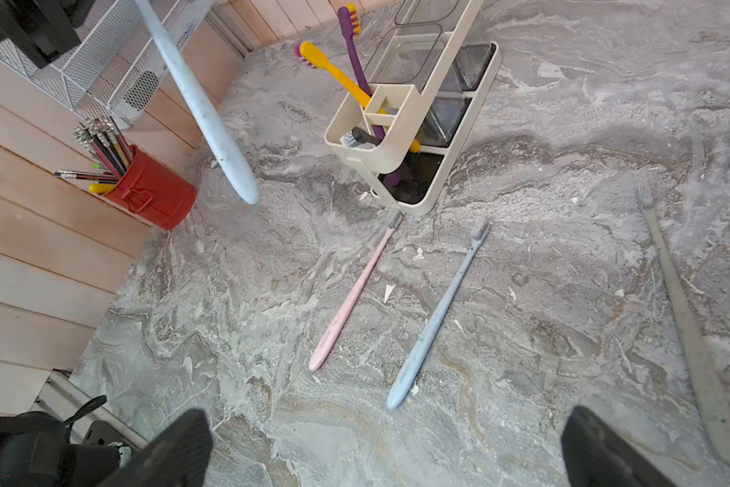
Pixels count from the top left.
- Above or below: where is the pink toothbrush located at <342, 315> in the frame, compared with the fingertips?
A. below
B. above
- B.
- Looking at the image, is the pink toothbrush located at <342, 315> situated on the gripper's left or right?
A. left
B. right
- A.
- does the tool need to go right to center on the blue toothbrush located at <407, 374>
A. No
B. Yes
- B.
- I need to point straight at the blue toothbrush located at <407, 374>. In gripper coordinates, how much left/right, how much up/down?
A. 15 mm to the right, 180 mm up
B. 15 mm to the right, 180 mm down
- B.
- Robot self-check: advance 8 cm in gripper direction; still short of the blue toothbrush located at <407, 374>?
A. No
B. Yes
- B.
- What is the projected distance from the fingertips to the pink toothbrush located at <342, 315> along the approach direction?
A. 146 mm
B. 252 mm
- B.
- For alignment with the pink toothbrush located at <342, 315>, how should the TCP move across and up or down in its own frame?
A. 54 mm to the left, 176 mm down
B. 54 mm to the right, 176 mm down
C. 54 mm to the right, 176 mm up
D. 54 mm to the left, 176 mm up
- A.
